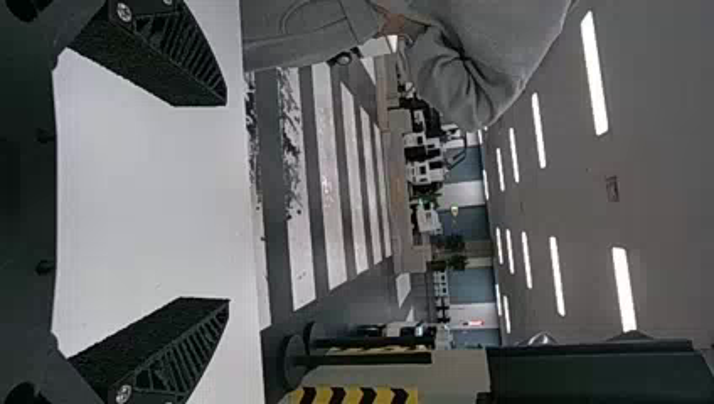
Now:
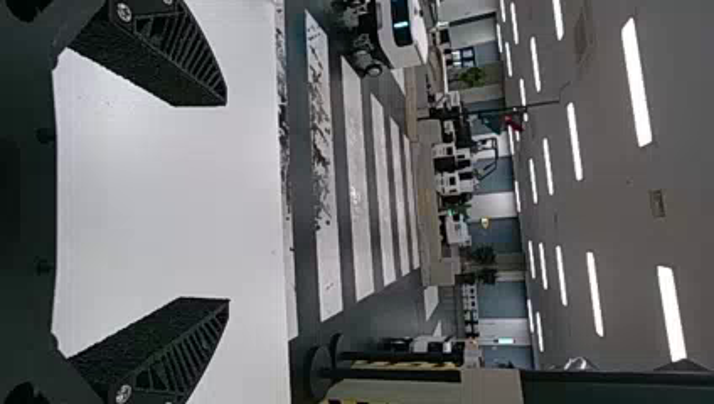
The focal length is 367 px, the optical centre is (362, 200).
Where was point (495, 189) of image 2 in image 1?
[464, 178]
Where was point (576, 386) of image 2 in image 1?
[538, 359]
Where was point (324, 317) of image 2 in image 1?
[297, 306]
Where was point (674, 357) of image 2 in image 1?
[625, 329]
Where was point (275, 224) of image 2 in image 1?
[244, 209]
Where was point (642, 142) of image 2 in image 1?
[599, 131]
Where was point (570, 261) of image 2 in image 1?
[534, 246]
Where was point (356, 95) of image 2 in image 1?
[325, 83]
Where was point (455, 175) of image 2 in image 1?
[425, 165]
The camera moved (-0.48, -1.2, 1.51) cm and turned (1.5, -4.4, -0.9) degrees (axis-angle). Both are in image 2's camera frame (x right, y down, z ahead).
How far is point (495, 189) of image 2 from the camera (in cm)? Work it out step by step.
Same point in image 1: (464, 178)
Lens distortion: small
With the camera's turn undone = (464, 178) rotated by (-1.5, 4.4, 0.9) degrees = (495, 189)
Parallax in x = 495 - 495 = 0 px, too small to triangulate
Estimated depth ~ 1247.9 cm
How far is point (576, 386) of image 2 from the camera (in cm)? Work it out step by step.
Same point in image 1: (538, 359)
Lens distortion: small
With the camera's turn undone = (538, 359) rotated by (-1.5, 4.4, 0.9) degrees = (574, 381)
Parallax in y = 381 - 386 = -5 px, too small to triangulate
Estimated depth ~ 128.7 cm
